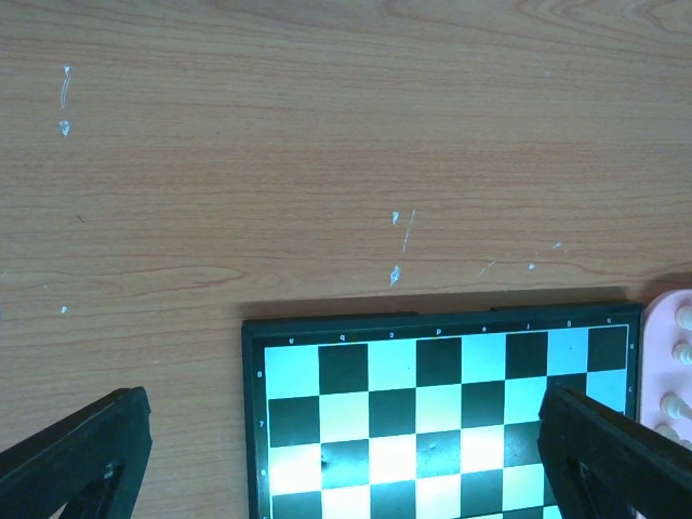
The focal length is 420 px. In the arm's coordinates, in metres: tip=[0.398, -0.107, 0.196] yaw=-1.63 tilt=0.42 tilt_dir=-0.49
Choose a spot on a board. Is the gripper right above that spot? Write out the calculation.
Board: pixel (397, 416)
Going straight down, the gripper lands at: (293, 299)
Offset right in the picture ~ 0.065 m
Offset up in the picture ~ -0.076 m
Picture right, in the arm's axes = (cos(yaw), sin(yaw)) = (cos(-1.63), sin(-1.63)) = (-0.059, -0.998)
Picture up, in the arm's axes = (-sin(yaw), cos(yaw)) = (0.998, -0.059)
Move = offset right * picture right + offset up * picture up = 0.065 * (-0.059, -0.998) + (-0.076) * (0.998, -0.059) = (-0.080, -0.060) m
Goal = tip + move = (0.398, -0.107) + (-0.080, -0.060) = (0.318, -0.167) m
Distance to move = sqrt((-0.080)**2 + (-0.060)**2) = 0.100 m
Lined up (within 0.02 m)? 0.100 >= 0.02, so no
